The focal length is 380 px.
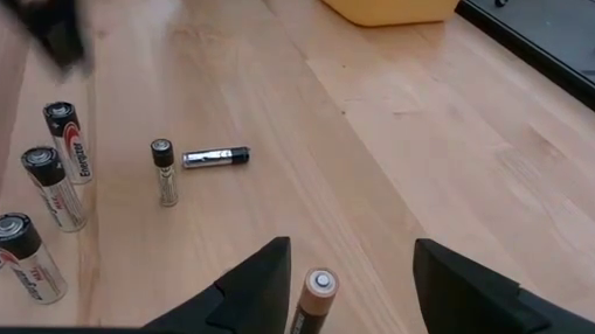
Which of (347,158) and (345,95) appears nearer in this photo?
(347,158)

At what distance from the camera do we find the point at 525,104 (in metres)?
0.392

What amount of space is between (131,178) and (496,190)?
0.257 m

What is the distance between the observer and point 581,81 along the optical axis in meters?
0.415

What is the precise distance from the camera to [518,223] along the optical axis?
0.844 ft

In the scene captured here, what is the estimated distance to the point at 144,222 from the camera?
0.710 ft

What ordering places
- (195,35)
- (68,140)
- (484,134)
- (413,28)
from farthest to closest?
(413,28) > (195,35) > (484,134) > (68,140)

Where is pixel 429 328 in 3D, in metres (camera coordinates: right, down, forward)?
(0.033, 0.040, 0.090)

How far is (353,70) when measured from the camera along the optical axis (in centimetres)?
38.7

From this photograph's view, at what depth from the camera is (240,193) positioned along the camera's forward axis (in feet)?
0.797

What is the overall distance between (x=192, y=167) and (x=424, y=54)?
32.0 cm

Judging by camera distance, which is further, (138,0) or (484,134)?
(138,0)

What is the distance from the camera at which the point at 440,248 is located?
0.095m

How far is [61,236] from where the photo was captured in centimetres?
20.3

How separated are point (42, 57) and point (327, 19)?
30.2 cm

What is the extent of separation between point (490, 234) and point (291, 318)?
149mm

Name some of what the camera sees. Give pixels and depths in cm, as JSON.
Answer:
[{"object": "copper-topped black battery", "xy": [316, 305], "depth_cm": 15.0}]

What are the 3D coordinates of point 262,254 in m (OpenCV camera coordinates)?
(-0.008, 0.021, 0.091)
